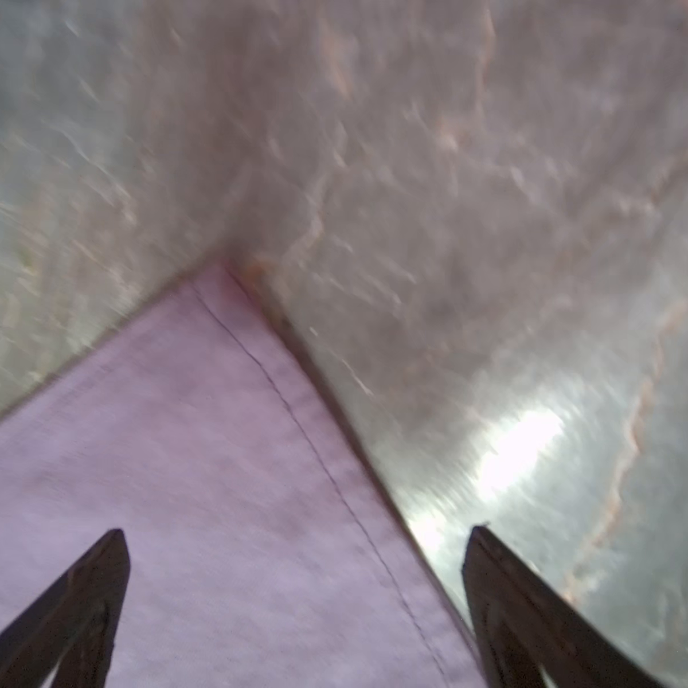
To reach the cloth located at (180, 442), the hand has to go left.
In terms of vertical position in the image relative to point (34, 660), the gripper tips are further up.
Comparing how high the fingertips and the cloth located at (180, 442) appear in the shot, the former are lower.
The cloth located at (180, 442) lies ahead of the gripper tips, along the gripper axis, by 6.2 cm.
